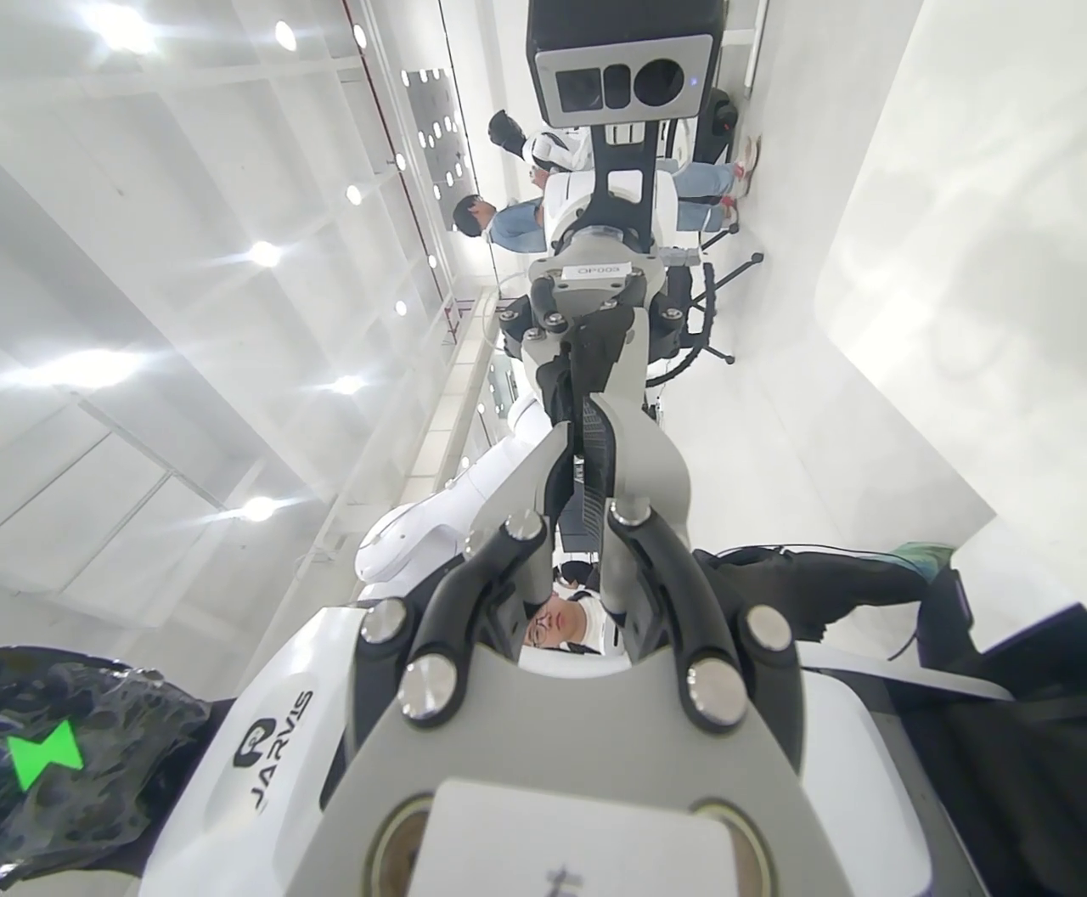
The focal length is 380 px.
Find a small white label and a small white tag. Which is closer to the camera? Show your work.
Small white label: at (575, 272), depth ≈ 19.4 cm
Small white tag: at (488, 842), depth ≈ 4.6 cm
Compare the depths: 4.6 < 19.4
Answer: small white tag
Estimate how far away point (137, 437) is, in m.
3.024
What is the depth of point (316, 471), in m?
4.198
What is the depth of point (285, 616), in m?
3.920
